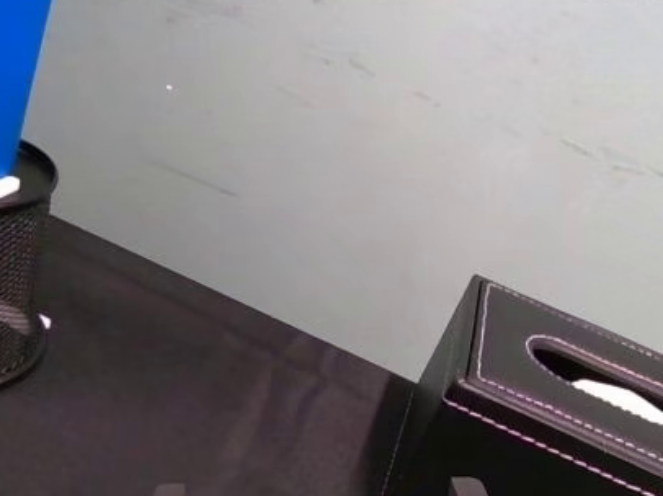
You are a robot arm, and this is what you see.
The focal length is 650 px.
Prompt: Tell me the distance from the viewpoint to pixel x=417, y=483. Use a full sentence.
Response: From the lens, pixel x=417, y=483 is about 27.1 centimetres away.

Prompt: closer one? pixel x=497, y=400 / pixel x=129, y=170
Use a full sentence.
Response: Of pixel x=497, y=400 and pixel x=129, y=170, the shallower in depth is pixel x=497, y=400.

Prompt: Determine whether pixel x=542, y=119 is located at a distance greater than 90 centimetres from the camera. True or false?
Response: False.

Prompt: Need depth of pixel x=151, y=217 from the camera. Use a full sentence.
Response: The camera is separated from pixel x=151, y=217 by 78.0 centimetres.

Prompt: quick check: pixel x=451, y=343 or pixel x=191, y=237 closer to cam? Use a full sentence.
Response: Of pixel x=451, y=343 and pixel x=191, y=237, nearest the camera position is pixel x=451, y=343.

